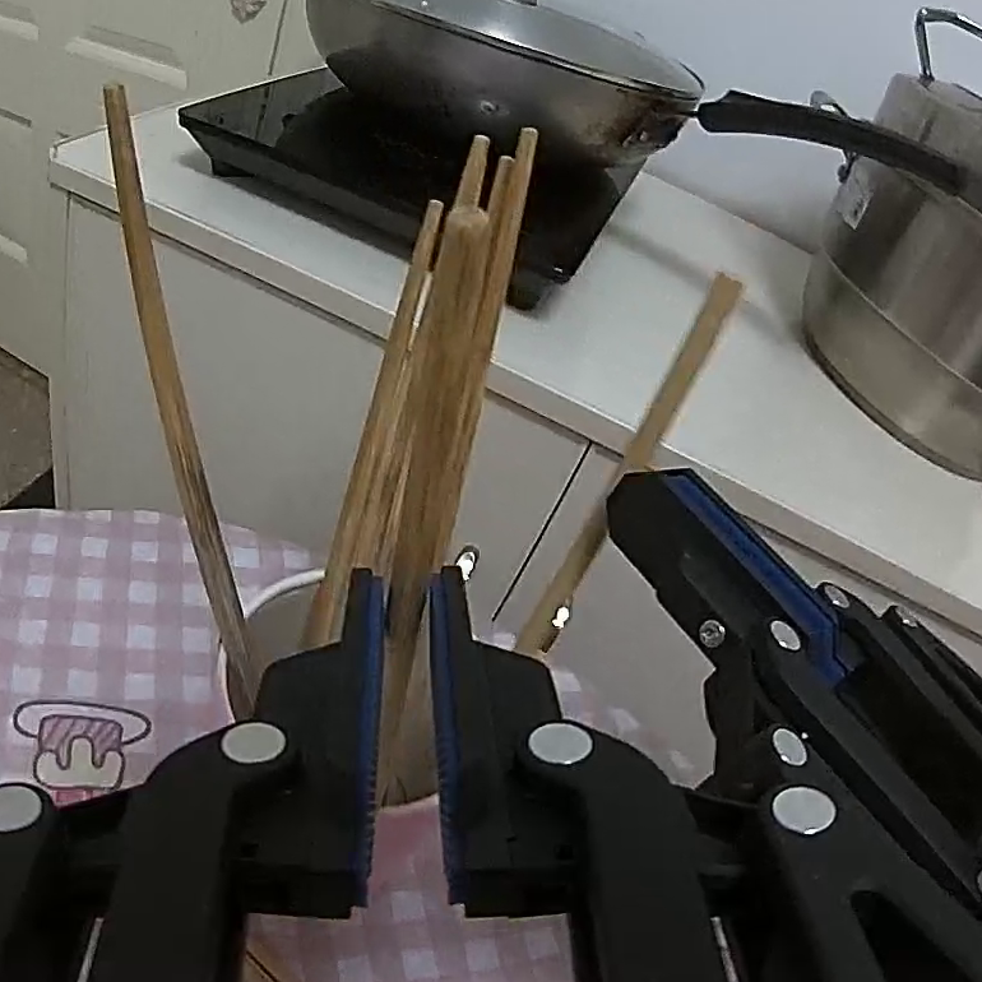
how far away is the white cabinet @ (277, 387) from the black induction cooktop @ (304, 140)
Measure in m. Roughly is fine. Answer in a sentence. It's about 0.16m.
